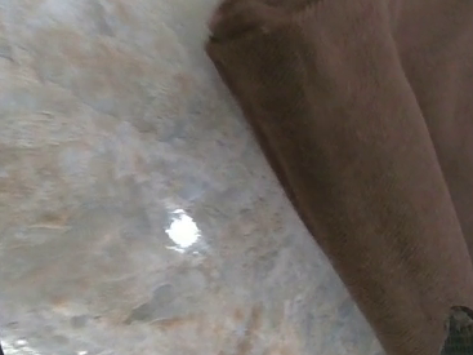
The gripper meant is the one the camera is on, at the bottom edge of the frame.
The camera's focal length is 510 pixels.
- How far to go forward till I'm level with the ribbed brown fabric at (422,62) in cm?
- 13.7 cm
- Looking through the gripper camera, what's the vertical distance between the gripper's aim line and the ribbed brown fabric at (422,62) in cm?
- 1.6 cm up
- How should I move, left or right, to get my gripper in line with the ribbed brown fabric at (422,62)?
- right
